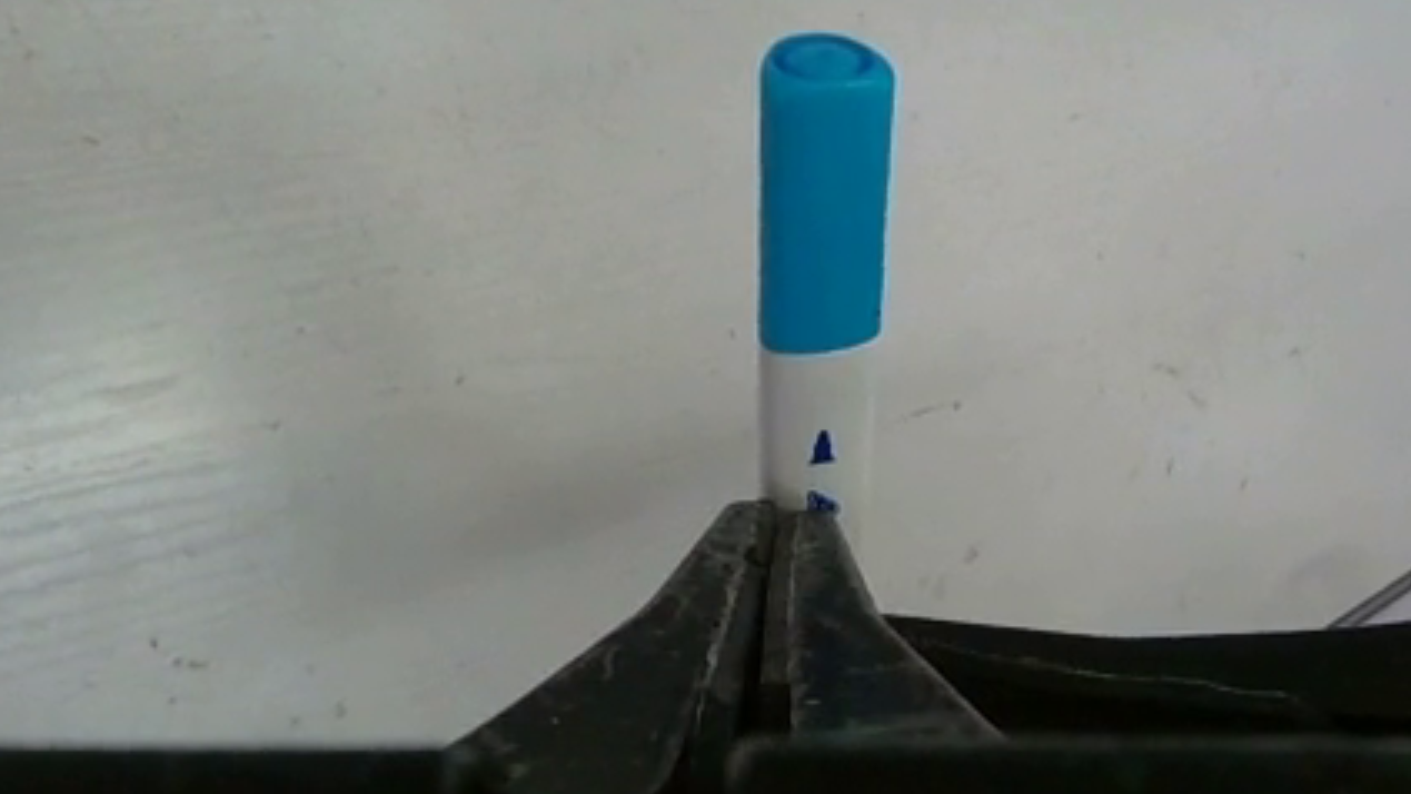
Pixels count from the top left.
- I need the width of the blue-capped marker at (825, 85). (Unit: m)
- Approx. 0.012 m.
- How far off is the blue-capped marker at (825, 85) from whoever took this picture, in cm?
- Approx. 11.3 cm.
